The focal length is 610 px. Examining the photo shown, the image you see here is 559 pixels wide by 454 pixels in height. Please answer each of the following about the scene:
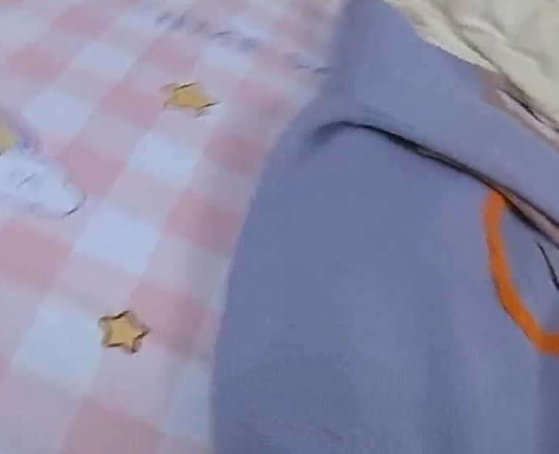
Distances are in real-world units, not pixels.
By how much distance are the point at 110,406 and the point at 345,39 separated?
0.303 metres

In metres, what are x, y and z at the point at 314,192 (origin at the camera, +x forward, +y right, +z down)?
(0.271, 0.015, -0.015)

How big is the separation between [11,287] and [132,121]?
10.5 cm

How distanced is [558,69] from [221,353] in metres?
0.467

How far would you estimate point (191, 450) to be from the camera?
6.79 inches

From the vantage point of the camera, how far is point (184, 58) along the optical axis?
0.316 m

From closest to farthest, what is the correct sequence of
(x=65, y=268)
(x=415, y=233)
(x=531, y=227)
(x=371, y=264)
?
1. (x=65, y=268)
2. (x=371, y=264)
3. (x=415, y=233)
4. (x=531, y=227)

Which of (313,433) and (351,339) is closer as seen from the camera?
(313,433)

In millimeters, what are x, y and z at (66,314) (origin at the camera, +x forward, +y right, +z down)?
(185, -68, 26)

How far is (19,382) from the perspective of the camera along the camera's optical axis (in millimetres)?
163

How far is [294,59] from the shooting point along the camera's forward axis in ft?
1.212

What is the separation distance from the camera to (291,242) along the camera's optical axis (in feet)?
0.795

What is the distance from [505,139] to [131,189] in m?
0.271

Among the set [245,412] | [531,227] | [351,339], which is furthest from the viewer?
[531,227]

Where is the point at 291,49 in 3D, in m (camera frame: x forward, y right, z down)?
(0.377, 0.007, -0.114)

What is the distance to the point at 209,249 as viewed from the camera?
0.231 meters

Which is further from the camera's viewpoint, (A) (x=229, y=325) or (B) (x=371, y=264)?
(B) (x=371, y=264)

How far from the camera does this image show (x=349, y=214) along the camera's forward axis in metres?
0.272

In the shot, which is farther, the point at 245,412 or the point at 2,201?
the point at 2,201

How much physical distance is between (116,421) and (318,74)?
0.857ft

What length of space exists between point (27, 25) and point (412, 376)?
0.246 meters

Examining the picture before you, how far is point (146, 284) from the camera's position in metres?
0.207

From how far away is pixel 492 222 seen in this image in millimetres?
331
